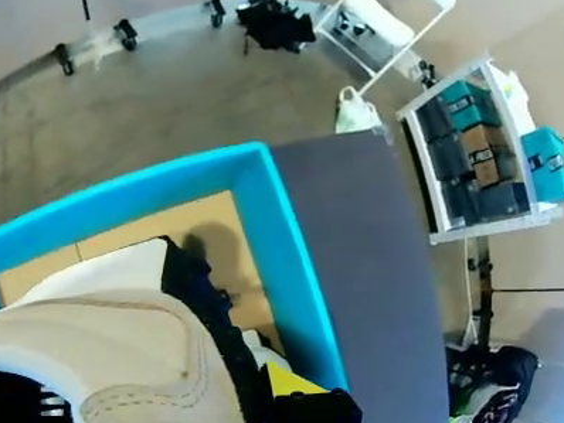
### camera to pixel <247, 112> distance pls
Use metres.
1.297

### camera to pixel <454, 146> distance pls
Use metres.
1.352

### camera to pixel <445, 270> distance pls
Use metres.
1.581

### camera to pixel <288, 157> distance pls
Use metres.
0.444

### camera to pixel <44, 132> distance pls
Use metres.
0.958

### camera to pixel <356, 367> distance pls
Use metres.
0.410

